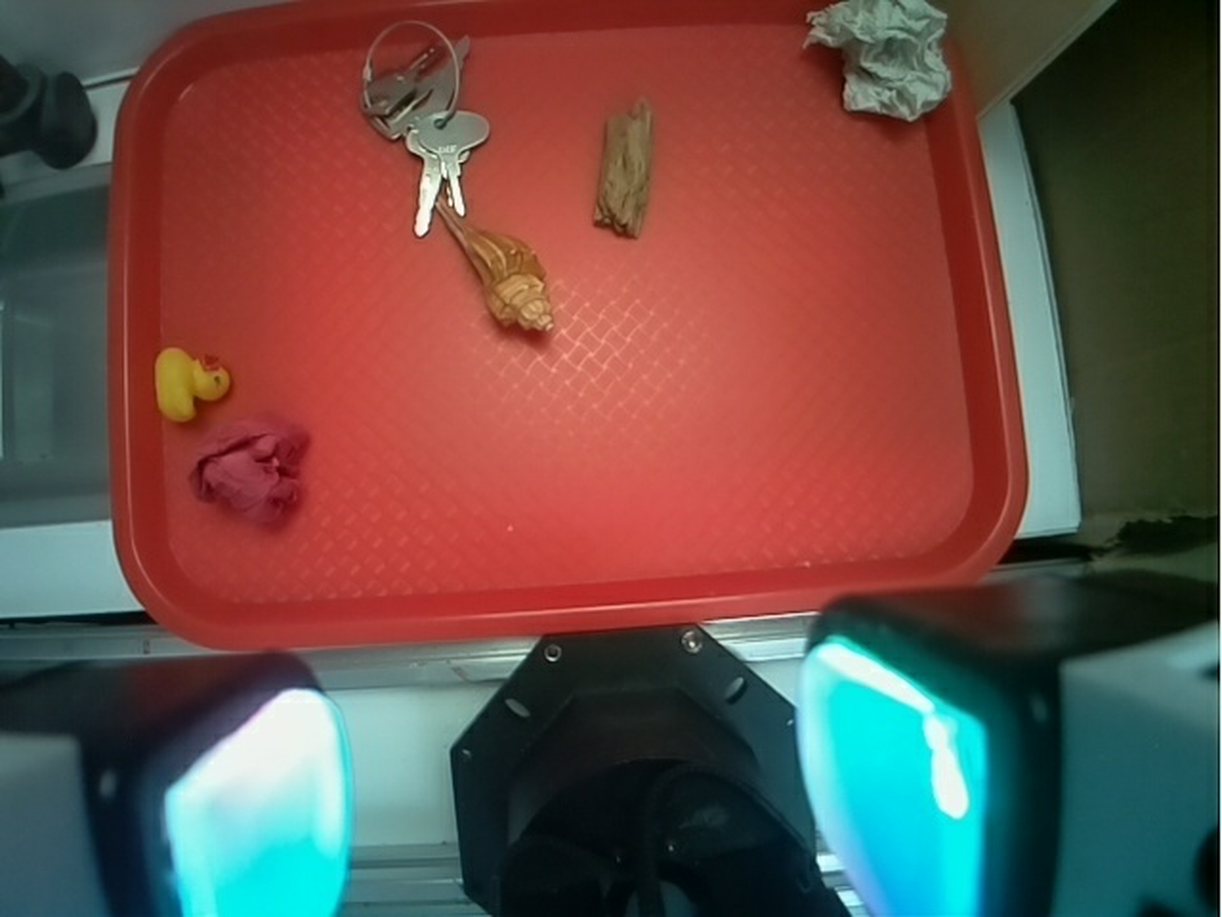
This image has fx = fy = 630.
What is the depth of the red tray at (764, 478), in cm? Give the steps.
Actual span ≈ 40.0 cm
Edges: (110, 335), (1002, 282)
Span in pixels = √((1002 - 110)² + (335 - 282)²) = 894 px
Depth = focal length × actual span / span in pixels = 630 × 40.0 / 894 = 28.2 cm
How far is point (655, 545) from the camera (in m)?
0.278
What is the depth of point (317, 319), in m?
0.284
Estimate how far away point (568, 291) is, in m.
0.284
